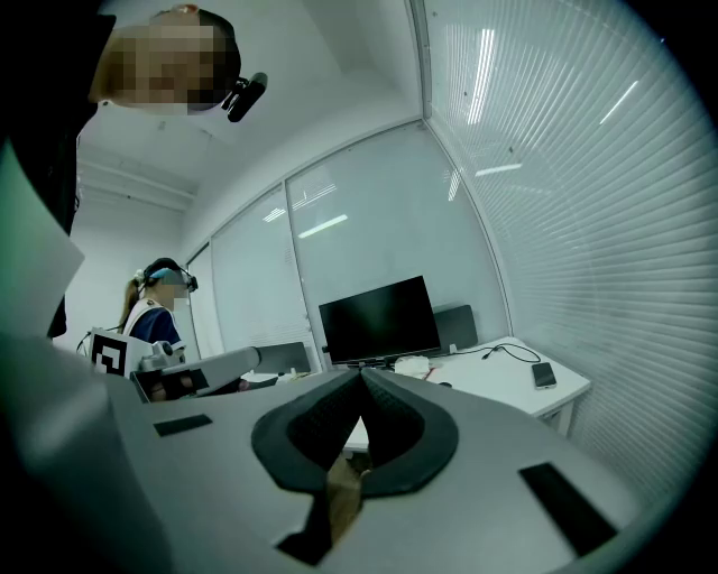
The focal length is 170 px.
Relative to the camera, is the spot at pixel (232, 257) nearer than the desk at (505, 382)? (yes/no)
no
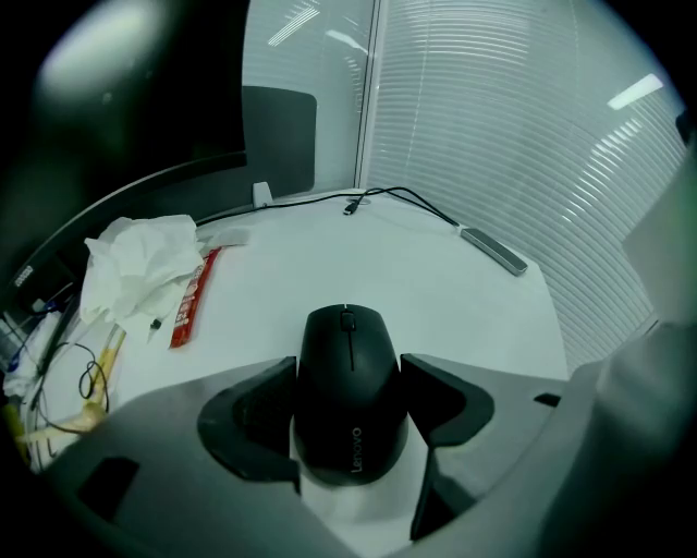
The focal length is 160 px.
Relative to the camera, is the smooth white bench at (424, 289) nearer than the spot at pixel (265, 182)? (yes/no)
yes
